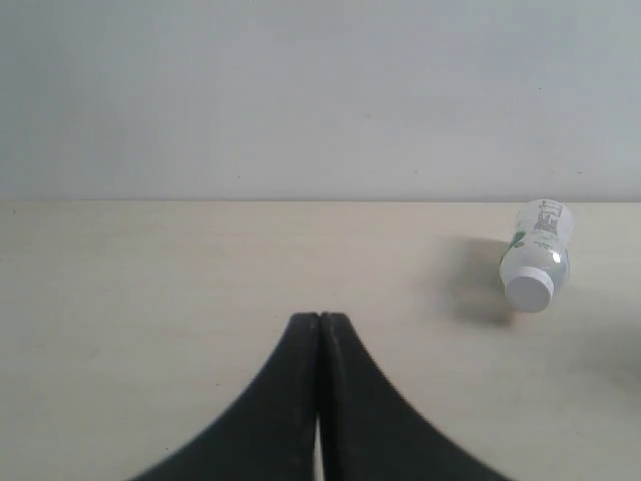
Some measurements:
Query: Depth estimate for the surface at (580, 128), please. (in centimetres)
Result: 66.9
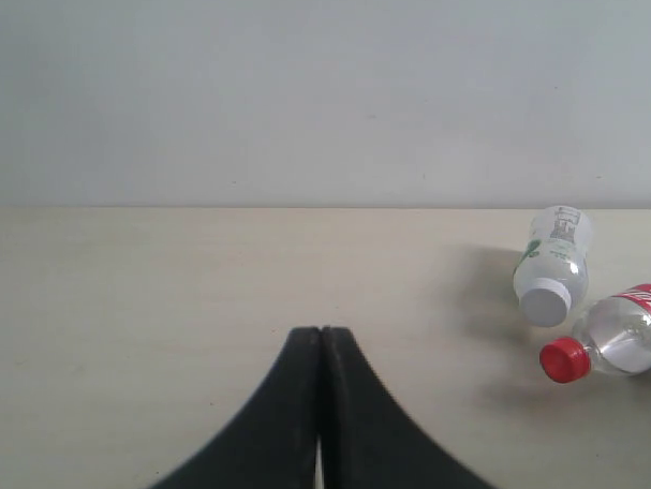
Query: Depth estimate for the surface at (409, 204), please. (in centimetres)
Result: 70.5
